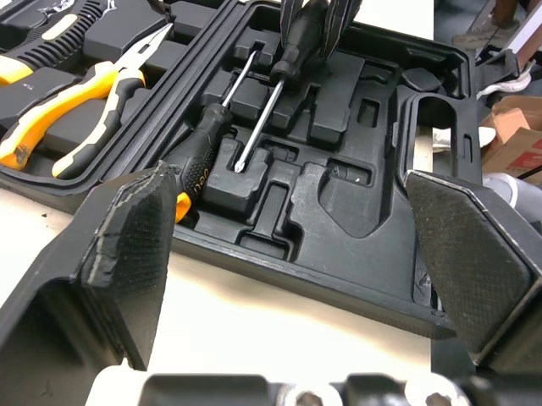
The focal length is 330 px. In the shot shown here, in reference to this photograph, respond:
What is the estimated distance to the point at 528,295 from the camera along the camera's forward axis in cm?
5.6

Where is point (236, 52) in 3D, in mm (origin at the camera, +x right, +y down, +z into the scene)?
(-25, -111, 245)

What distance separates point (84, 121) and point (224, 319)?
0.448 feet

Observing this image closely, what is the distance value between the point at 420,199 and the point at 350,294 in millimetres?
72

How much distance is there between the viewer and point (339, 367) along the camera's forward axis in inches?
6.29

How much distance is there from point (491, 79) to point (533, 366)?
0.254 m

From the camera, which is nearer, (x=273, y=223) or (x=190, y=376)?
(x=190, y=376)

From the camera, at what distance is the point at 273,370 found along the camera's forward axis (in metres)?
0.158

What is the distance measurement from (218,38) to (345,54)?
0.100 m

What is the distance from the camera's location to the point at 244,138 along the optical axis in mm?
213

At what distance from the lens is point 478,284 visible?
0.067m

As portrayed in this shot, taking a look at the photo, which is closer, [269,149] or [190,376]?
[190,376]

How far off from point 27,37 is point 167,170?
207 millimetres

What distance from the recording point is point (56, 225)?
0.187 m

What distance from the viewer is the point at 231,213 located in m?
0.183

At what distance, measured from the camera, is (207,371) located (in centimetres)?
15.5

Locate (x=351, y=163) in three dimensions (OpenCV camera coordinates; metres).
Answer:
(0.053, -0.025, 0.218)

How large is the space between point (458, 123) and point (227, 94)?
0.507 feet

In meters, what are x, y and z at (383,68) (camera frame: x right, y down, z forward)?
(0.094, -0.112, 0.276)

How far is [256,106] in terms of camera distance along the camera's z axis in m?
0.211

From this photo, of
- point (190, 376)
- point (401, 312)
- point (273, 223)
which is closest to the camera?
point (190, 376)

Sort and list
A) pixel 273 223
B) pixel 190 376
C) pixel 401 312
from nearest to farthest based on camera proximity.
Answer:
pixel 190 376 < pixel 401 312 < pixel 273 223

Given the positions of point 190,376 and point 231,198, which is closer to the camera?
point 190,376
